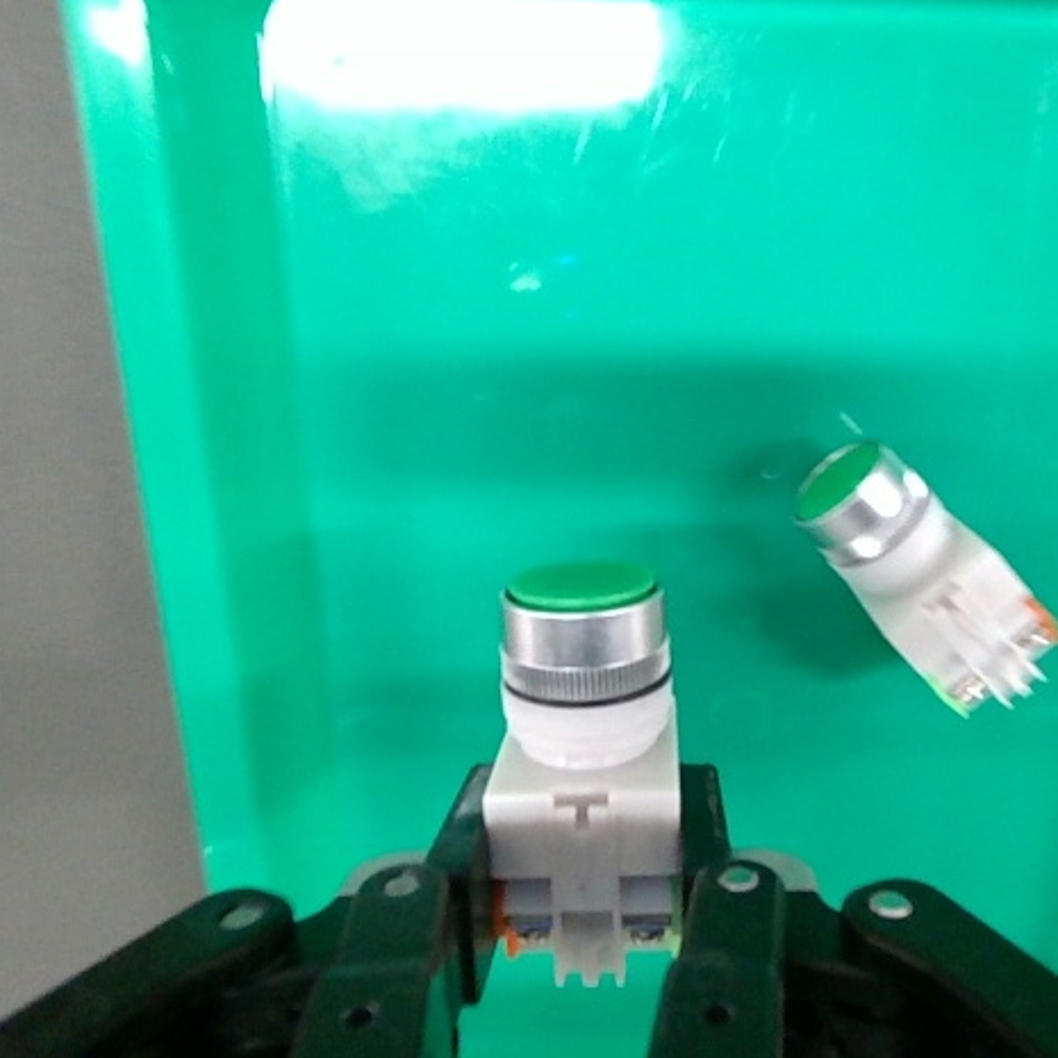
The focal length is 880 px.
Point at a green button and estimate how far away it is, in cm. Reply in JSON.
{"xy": [576, 585], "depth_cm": 14.3}
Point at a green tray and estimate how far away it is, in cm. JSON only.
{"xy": [510, 271], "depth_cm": 20.0}
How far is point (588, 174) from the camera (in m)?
0.20
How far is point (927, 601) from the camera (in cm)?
19.7
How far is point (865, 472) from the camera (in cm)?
19.3
